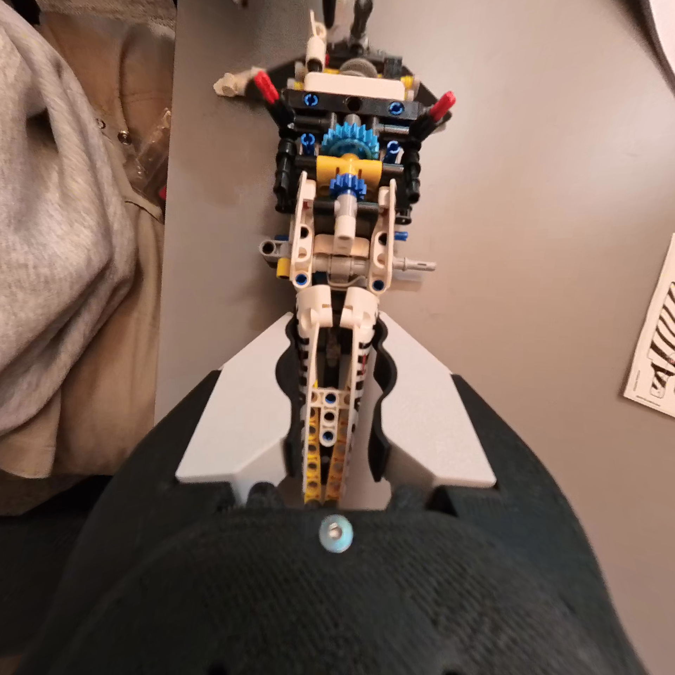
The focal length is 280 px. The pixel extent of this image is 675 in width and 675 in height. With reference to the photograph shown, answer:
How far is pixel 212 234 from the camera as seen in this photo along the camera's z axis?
163 mm

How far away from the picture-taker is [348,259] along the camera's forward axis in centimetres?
11.6

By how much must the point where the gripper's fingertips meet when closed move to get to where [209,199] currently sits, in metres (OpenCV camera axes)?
(-0.074, -0.065, 0.011)

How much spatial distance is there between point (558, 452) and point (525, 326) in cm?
7.6

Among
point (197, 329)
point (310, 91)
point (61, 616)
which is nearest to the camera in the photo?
point (61, 616)

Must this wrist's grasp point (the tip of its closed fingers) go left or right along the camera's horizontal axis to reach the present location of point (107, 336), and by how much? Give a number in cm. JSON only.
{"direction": "left", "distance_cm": 19.0}

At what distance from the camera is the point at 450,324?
6.55 inches

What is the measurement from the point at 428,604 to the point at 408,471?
0.088 ft

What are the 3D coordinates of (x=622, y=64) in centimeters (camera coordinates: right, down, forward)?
(17.6, -16.8, 17.5)

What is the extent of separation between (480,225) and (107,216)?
25.0 centimetres

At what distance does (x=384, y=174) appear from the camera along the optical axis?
0.112 meters

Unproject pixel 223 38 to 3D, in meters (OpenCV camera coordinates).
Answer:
(-0.067, -0.177, 0.167)

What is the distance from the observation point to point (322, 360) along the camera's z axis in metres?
0.129

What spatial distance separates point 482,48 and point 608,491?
275 millimetres

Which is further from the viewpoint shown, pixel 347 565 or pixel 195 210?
pixel 195 210

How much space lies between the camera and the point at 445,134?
0.558ft

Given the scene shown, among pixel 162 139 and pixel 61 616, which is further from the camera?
pixel 162 139

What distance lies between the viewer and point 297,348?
123mm

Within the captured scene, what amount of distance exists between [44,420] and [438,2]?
39.5 centimetres

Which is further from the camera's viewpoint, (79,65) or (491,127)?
(79,65)

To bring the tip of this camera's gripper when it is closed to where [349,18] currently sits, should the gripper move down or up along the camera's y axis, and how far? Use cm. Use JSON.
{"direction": "up", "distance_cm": 12.7}

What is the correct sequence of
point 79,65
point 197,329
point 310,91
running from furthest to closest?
point 79,65
point 197,329
point 310,91

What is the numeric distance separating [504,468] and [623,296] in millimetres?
179

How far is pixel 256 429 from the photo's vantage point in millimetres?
73

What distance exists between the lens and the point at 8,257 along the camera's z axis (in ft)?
0.492

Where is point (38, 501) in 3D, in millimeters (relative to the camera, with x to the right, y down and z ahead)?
(-790, 432, 748)

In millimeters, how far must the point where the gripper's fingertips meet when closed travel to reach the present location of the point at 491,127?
147
